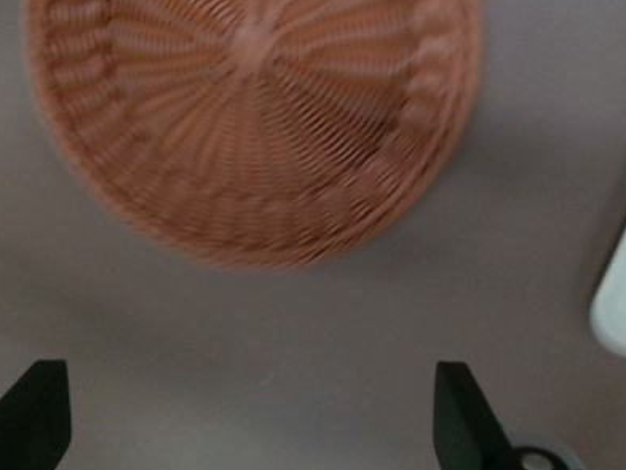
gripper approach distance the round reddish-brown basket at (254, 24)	11.0 inches.
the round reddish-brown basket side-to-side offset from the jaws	Left: 0.8 inches.
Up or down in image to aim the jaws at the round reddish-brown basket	Up.
